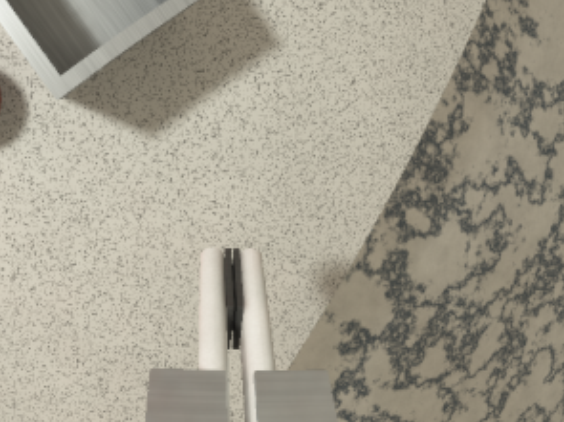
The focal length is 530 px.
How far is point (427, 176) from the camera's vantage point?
51.85 inches

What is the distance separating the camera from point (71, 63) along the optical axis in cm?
25.3

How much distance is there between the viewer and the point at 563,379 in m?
1.785

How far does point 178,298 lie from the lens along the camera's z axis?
307 mm

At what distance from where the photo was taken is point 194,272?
0.307 m

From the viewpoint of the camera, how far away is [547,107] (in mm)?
1445

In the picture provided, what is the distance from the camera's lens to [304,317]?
0.343 meters

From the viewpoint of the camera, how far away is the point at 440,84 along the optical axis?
34.4cm

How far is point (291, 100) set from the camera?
1.006 feet
